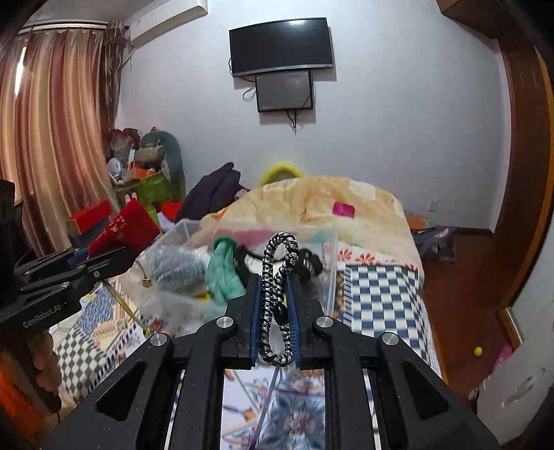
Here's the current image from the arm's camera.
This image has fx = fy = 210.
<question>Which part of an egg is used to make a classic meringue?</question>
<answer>The egg white</answer>
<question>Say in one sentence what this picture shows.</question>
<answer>A black gripper reaches toward a clear plastic bin of assorted items on a bed in a bedroom.</answer>
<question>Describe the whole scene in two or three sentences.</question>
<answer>The photo shows a bedroom with a bed covered in patterned and checkered fabric, and a clear bin of mixed items sits on it. A screen is mounted high on the pale wall, with long curtains to the left and a brown wooden door frame to the right. Black gripper arms come into view from the bottom and the left, and a person's hand is partly visible at the left edge.</answer>
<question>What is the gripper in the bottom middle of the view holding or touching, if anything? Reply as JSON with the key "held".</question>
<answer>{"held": "a black and white braided rope-like loop"}</answer>
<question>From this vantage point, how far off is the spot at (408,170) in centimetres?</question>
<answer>135.8</answer>
